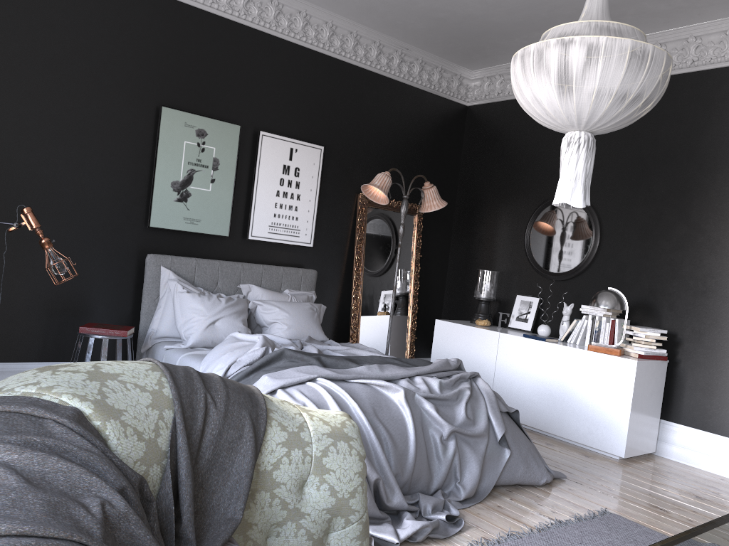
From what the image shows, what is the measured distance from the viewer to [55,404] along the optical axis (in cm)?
124

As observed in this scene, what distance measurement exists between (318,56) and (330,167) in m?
1.12

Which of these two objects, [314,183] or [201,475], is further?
[314,183]

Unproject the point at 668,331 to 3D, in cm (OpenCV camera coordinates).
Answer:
(279, 42, 579)

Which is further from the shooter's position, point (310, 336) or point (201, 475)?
point (310, 336)

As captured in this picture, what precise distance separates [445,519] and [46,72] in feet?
14.5

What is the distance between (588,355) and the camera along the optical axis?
568cm

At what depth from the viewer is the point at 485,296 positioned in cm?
714

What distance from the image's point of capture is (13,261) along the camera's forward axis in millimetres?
4932

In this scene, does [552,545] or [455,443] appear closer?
[552,545]

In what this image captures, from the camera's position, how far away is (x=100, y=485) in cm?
108

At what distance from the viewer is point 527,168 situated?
23.4ft

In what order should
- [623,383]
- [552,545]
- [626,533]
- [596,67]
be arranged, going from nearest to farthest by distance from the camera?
[596,67] < [552,545] < [626,533] < [623,383]

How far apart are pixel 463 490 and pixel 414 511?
46 centimetres

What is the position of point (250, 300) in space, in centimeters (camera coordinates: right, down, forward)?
(-108, 14, 599)

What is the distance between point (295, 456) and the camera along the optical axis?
5.98 feet

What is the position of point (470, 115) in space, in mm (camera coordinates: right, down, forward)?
(1317, -2122, 7863)

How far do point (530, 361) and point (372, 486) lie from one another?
3126mm

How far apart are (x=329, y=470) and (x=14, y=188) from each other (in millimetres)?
4185

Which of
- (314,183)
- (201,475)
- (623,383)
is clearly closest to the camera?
(201,475)

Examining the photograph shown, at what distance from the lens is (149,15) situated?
17.6ft

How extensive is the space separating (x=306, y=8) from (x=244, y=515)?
5.63 meters

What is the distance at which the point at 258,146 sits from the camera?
6097mm
